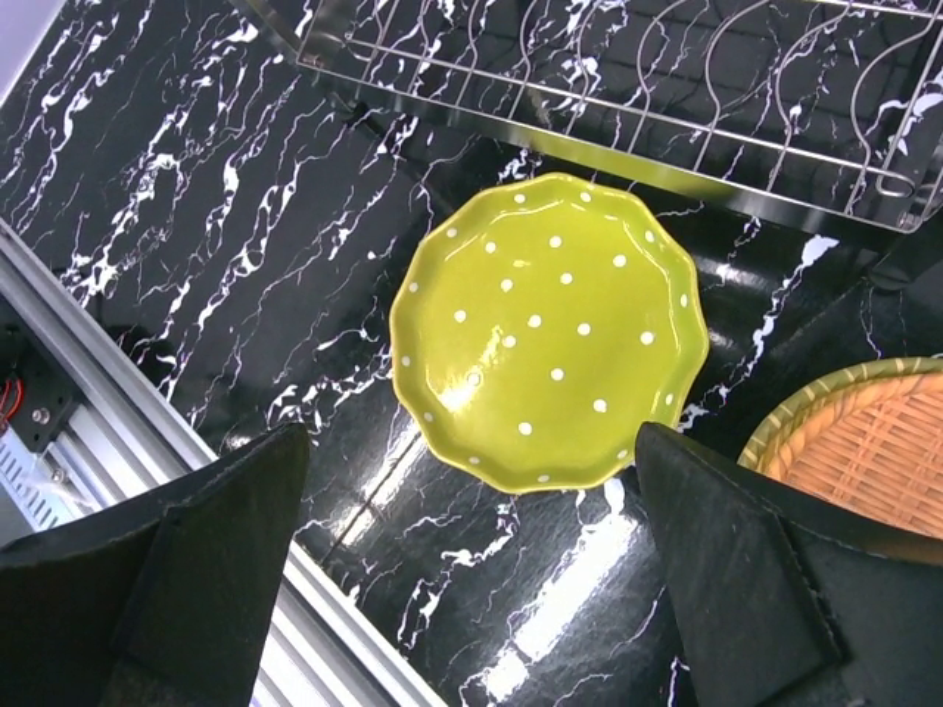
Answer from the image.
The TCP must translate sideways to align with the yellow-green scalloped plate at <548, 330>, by 0.047 m to the right.
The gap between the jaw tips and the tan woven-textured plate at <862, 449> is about 0.237 m.
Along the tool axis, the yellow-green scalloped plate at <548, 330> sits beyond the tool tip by 0.166 m.
